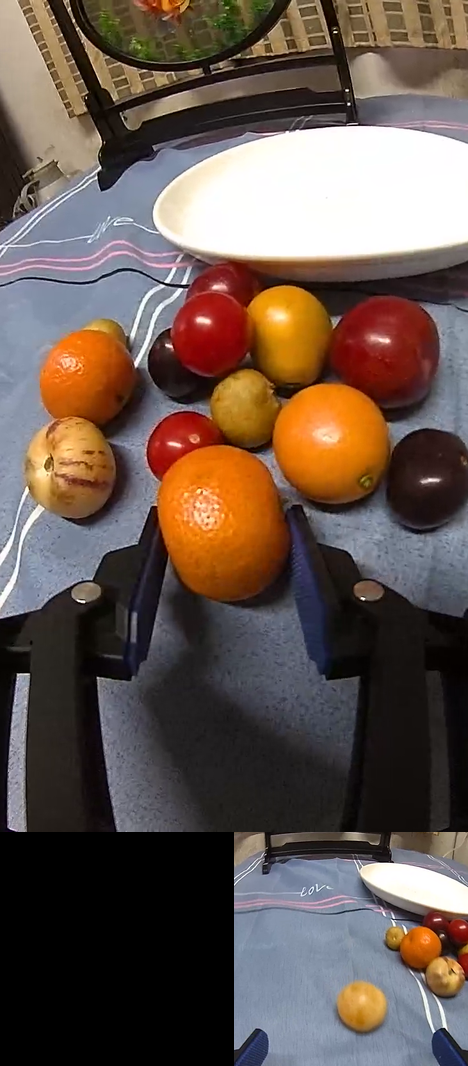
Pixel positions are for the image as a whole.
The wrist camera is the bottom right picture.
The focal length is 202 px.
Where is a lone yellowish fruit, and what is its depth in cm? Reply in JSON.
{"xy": [361, 1005], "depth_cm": 14.4}
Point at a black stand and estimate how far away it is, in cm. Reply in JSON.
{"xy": [329, 846], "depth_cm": 49.0}
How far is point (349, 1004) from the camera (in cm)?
14.6
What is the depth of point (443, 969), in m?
0.179
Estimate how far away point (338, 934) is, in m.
0.251
